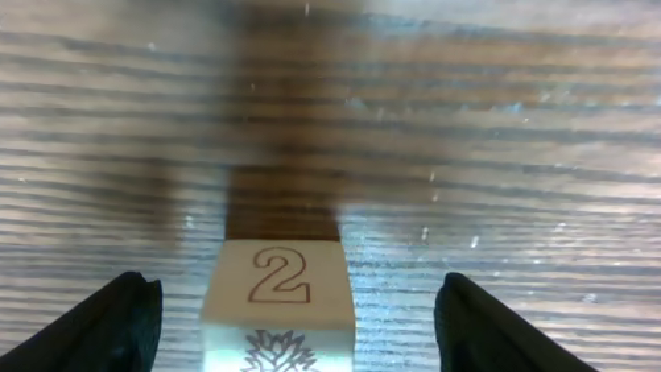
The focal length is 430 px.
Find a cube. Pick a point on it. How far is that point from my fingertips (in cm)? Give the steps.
Where the fingertips would meet: at (278, 297), depth ≈ 9.5 cm
Cube: at (279, 305), depth ≈ 8.5 cm
Ahead = object depth − fingertip depth = 8.5 − 9.5 = -1.0 cm
Right of the fingertips ≈ 0.0 cm
Down from the fingertips ≈ -0.2 cm
Distance = √(ahead² + right² + down²) = √((-1.0)² + 0.0² + (-0.2)²) = 1.0 cm
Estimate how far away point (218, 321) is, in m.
0.083
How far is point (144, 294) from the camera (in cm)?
8.8
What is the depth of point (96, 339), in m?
0.068
